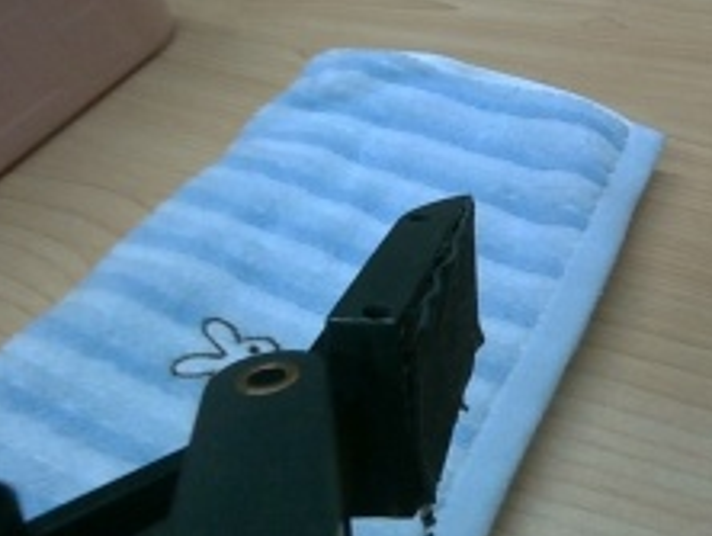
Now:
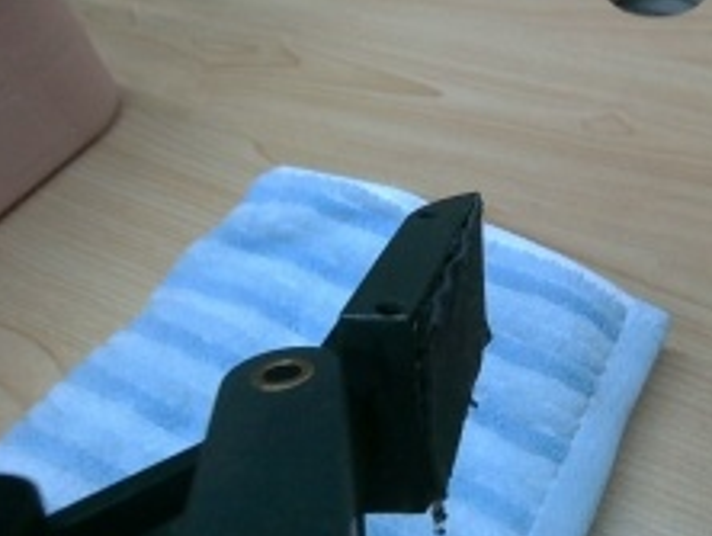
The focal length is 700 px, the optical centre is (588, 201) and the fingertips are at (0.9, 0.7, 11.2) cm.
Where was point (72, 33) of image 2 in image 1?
out of view
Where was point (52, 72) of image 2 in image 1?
out of view
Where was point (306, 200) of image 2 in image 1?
[357, 66]
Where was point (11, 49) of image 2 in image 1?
out of view
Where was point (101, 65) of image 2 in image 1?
out of view
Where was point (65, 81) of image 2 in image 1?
out of view
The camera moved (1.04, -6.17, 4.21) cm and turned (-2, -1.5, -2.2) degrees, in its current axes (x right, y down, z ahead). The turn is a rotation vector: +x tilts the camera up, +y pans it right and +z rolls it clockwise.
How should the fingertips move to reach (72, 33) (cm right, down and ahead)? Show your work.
Same point in image 1: out of view, so can't triangulate
Depth by eye ≈ 25.9 cm
Right of the camera ≈ -19.3 cm
Down from the camera ≈ -6.3 cm
From the fingertips = (right, down, depth) - fingertips = (-19.3, -6.3, 25.9) - (0.9, 0.7, 11.2) = (-20.2, -7.0, 14.7) cm
Between the fingers? no
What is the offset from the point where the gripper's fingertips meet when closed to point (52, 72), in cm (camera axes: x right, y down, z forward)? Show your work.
Same point in image 1: out of view, so can't triangulate
Depth by eye ≈ 25.3 cm
Right of the camera ≈ -19.6 cm
Down from the camera ≈ -4.7 cm
From the fingertips = (right, down, depth) - fingertips = (-19.6, -4.7, 25.3) - (0.9, 0.7, 11.2) = (-20.5, -5.4, 14.1) cm
Between the fingers? no
